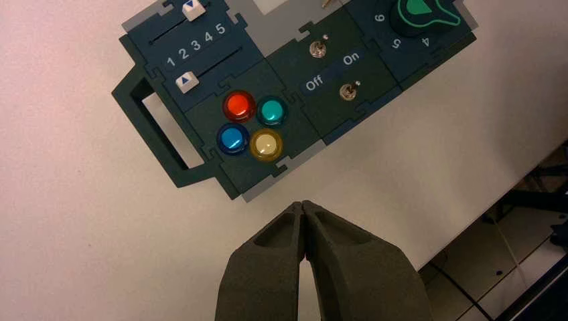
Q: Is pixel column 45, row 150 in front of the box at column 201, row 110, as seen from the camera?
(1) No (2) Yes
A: 1
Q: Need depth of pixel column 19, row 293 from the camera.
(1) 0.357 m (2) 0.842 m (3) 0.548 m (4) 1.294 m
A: 1
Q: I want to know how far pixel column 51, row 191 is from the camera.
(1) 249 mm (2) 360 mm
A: 2
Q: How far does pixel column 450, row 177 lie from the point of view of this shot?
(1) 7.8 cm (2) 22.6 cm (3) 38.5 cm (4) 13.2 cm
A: 3
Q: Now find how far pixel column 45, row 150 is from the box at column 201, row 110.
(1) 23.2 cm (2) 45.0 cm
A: 1
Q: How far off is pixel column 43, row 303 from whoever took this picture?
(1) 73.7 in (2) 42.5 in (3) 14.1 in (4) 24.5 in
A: 3
